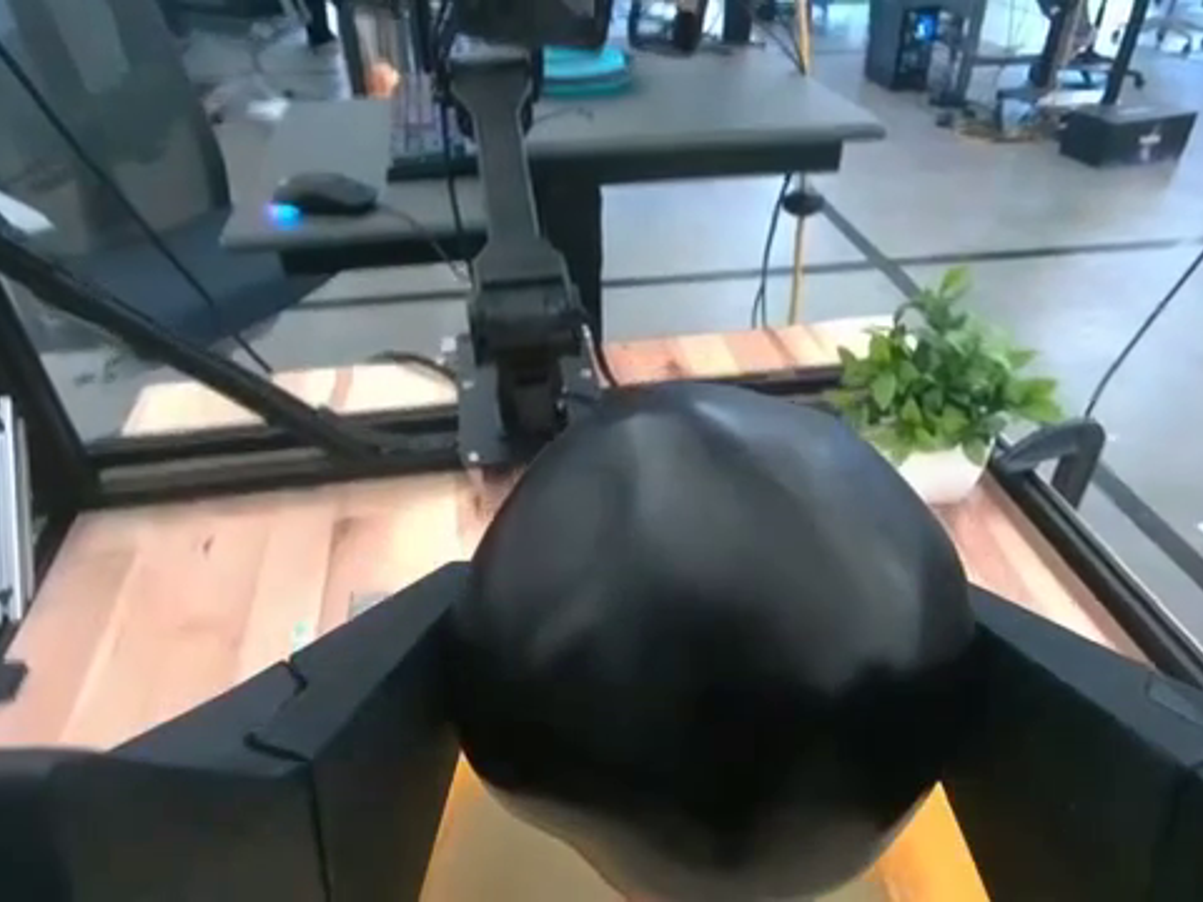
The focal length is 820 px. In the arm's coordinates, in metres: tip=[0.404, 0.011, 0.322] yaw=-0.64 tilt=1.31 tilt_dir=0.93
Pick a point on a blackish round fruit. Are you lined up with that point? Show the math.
Blackish round fruit: at (710, 615)
Going straight down, the gripper lands at: (706, 594)
Offset right in the picture ≈ -0.003 m
Offset up in the picture ≈ -0.026 m
Picture right, in the arm's axes = (cos(yaw), sin(yaw)) = (cos(-0.64), sin(-0.64)) = (0.802, -0.597)
Picture up, in the arm's axes = (-sin(yaw), cos(yaw)) = (0.597, 0.802)
Move = offset right × picture right + offset up × picture up = -0.003 × (0.802, -0.597) + (-0.026) × (0.597, 0.802) = (-0.018, -0.019) m
Target = tip + move = (0.404, 0.011) + (-0.018, -0.019) = (0.386, -0.008) m
Length of the move = √((-0.018)² + (-0.019)²) = 0.026 m
Lined up (within 0.02 m)? 0.026 ≥ 0.02, so no
